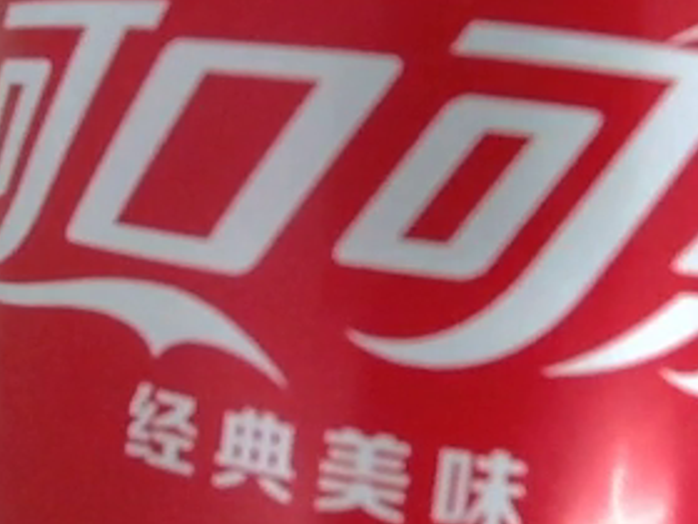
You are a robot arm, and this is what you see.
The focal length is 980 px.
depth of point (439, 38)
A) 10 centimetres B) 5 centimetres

B) 5 centimetres

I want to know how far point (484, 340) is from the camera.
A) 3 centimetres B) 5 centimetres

B) 5 centimetres

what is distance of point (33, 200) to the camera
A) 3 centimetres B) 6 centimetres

B) 6 centimetres

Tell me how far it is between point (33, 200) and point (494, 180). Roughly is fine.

3 centimetres.

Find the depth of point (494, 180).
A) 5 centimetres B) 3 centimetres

A) 5 centimetres

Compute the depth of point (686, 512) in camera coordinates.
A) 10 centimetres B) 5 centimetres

B) 5 centimetres

